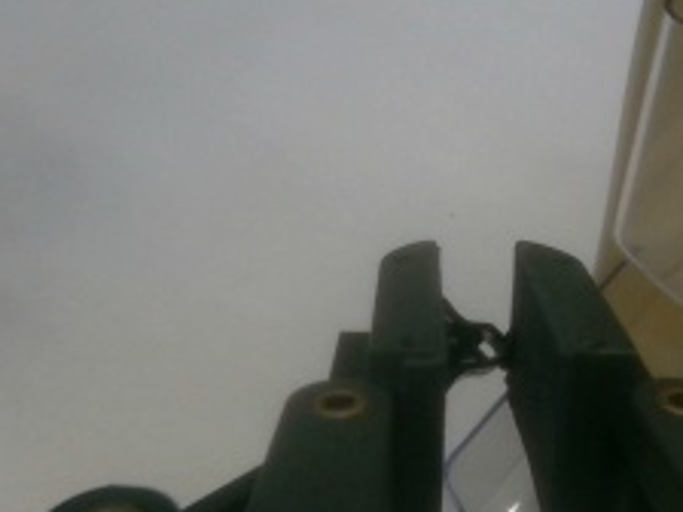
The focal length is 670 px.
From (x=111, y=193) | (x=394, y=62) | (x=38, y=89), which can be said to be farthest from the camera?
(x=38, y=89)

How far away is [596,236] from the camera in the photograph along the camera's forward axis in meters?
0.274

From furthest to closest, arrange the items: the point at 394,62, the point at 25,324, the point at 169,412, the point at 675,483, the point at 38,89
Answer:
the point at 38,89
the point at 394,62
the point at 25,324
the point at 169,412
the point at 675,483

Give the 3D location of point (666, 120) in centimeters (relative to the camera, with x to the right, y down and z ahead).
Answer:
(6.1, -2.6, 11.9)

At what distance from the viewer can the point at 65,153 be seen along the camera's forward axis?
1.182 feet

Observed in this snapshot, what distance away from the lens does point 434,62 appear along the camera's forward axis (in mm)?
365

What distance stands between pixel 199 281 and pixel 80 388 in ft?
0.202

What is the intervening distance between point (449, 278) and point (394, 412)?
204 millimetres

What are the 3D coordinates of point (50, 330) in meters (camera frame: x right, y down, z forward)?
(-0.119, 0.031, 0.289)

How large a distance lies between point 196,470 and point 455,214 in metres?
0.149

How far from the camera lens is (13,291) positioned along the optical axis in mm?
306

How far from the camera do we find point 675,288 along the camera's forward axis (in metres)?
0.131

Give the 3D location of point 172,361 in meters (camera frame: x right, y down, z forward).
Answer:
(-0.065, 0.041, 0.269)

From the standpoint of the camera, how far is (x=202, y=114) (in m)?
0.365

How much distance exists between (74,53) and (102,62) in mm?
23

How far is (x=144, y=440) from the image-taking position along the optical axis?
0.821 ft

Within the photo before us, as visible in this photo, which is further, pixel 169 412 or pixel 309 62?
pixel 309 62

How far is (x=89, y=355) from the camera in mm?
278

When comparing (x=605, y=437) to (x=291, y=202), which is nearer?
(x=605, y=437)

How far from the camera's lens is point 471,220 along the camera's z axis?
290mm

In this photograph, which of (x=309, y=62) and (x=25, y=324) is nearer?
(x=25, y=324)

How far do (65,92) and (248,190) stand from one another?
0.481ft

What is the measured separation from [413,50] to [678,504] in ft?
1.145
